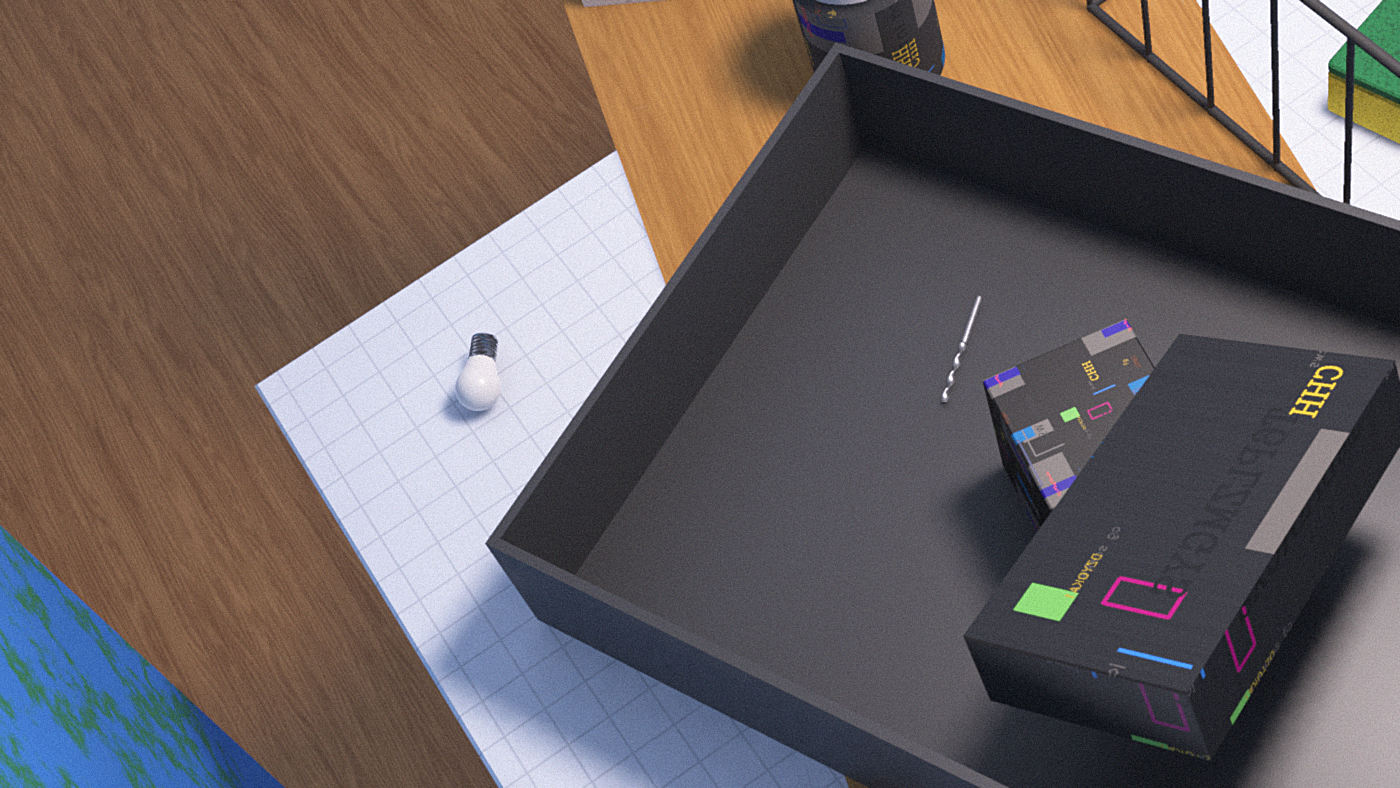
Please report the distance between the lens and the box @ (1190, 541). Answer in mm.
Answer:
Approx. 767 millimeters.
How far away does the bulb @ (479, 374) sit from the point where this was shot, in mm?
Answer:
Approx. 1009 millimeters.
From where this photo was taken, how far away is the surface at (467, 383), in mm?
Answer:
Approx. 1008 millimeters.
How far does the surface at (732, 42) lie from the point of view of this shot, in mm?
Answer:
Approx. 1113 millimeters.
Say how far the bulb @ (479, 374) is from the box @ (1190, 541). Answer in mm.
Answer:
Approx. 383 millimeters.
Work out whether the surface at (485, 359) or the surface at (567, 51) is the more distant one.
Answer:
The surface at (567, 51).
